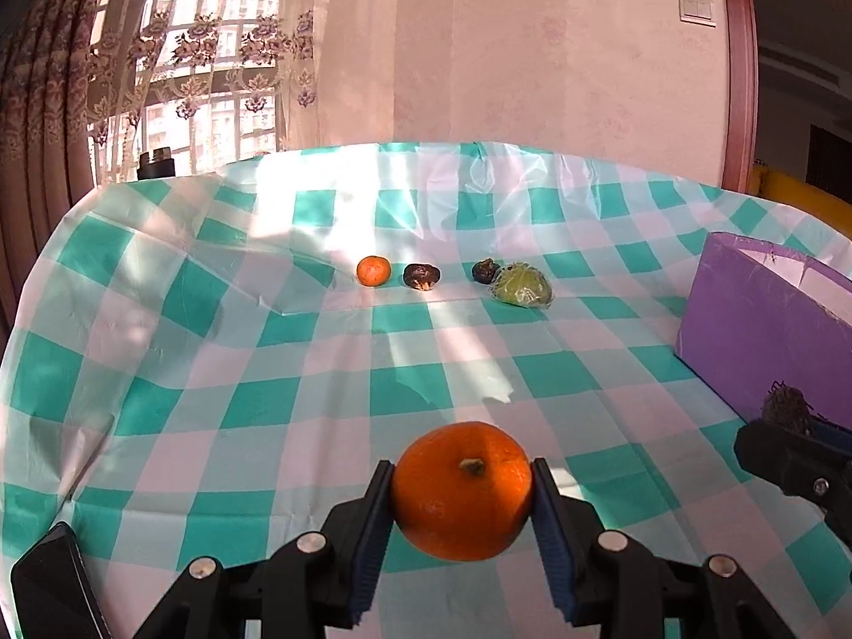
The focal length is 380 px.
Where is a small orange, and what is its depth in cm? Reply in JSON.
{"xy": [460, 484], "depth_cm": 9.7}
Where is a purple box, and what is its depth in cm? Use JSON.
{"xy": [768, 315], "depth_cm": 19.8}
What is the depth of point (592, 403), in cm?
25.9
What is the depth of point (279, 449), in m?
0.216
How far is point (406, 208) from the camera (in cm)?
47.3
